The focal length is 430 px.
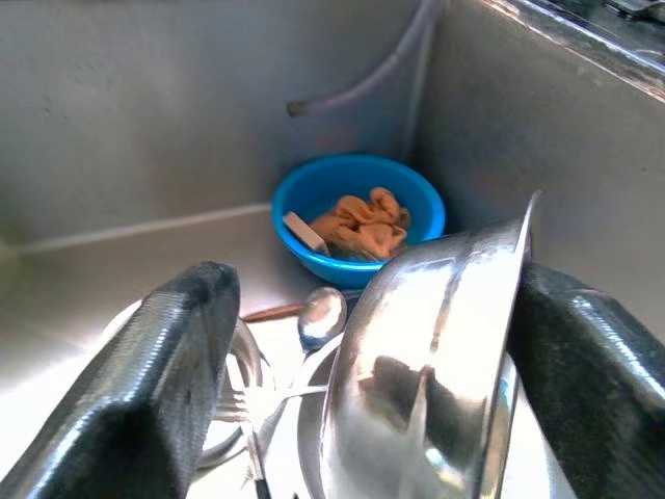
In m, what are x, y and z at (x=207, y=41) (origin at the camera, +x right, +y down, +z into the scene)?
(-0.103, -0.165, 0.328)

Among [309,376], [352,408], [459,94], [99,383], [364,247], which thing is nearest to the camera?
[99,383]

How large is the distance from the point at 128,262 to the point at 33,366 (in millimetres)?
118

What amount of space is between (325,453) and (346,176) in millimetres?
366

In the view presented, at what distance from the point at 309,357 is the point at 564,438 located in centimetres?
27.0

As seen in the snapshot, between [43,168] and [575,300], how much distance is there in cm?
41.9

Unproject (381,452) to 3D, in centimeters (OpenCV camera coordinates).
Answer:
(0.9, 4.0, 8.0)

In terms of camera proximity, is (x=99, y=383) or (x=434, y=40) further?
(x=434, y=40)

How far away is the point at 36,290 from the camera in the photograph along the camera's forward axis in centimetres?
37.9

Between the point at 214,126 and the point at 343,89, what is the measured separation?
12.6 centimetres

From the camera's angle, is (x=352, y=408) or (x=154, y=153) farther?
(x=154, y=153)

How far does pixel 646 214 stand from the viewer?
22.2 centimetres

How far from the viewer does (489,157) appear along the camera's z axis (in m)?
0.33

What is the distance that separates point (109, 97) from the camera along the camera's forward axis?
1.097 feet

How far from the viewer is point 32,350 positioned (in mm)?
340

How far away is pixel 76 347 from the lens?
34.3 cm

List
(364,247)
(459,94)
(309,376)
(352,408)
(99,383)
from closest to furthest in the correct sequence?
(99,383)
(352,408)
(309,376)
(459,94)
(364,247)

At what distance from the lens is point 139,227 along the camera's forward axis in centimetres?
43.2

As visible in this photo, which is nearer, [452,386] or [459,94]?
[452,386]

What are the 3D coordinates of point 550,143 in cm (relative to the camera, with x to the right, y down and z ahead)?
(14.3, -6.9, 27.4)

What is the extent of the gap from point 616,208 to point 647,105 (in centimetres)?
5.7

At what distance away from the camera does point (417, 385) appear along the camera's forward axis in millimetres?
77

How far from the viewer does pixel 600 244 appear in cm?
25.3
